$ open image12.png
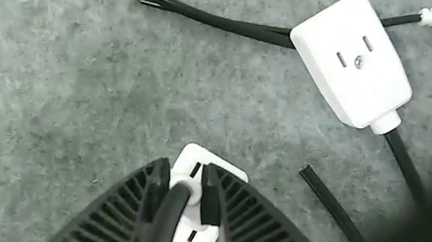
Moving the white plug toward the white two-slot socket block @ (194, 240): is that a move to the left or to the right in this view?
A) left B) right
A)
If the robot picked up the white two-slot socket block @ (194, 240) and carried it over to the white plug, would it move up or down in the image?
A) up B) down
A)
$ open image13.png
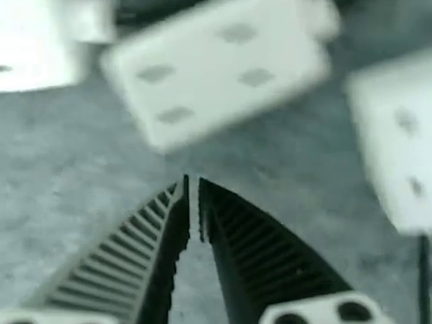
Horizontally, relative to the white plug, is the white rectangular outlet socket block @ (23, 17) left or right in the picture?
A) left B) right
A)
